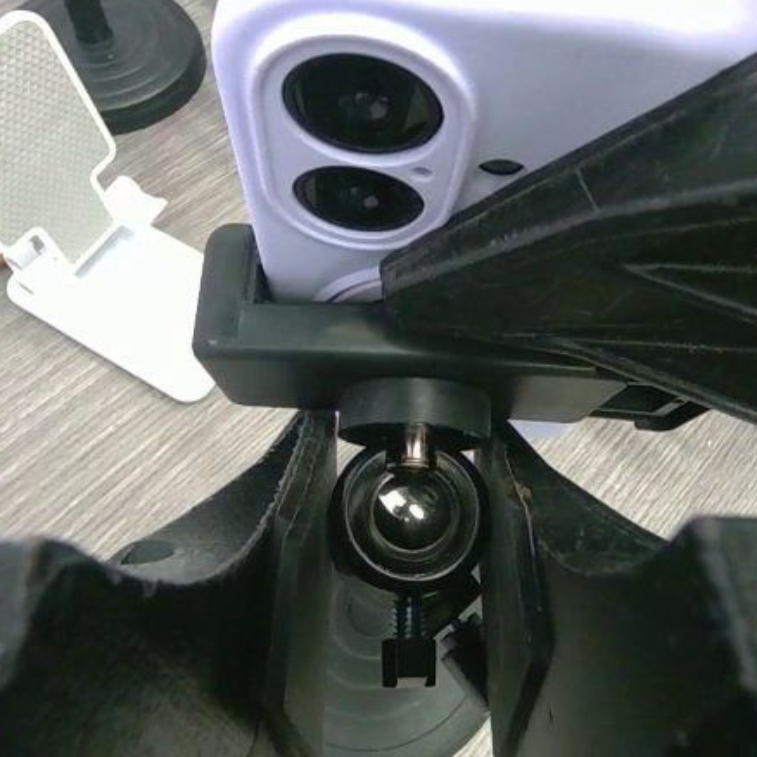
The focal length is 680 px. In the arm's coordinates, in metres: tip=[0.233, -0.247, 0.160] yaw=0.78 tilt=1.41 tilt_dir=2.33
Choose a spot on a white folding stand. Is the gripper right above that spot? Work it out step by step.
White folding stand: at (0, 125)
Going straight down, the gripper lands at: (407, 428)
Offset right in the picture ≈ -0.139 m
Offset up in the picture ≈ 0.126 m
Picture right, in the arm's axes = (cos(yaw), sin(yaw)) = (cos(0.78), sin(0.78)) = (0.711, 0.703)
Picture up, in the arm's axes = (-sin(yaw), cos(yaw)) = (-0.703, 0.711)
Move = offset right × picture right + offset up × picture up = -0.139 × (0.711, 0.703) + 0.126 × (-0.703, 0.711) = (-0.187, -0.008) m
New position = tip + move = (0.233, -0.247) + (-0.187, -0.008) = (0.046, -0.255) m
Distance to move = √((-0.187)² + (-0.008)²) = 0.187 m
Lined up (within 0.02 m)? 0.187 ≥ 0.02, so no
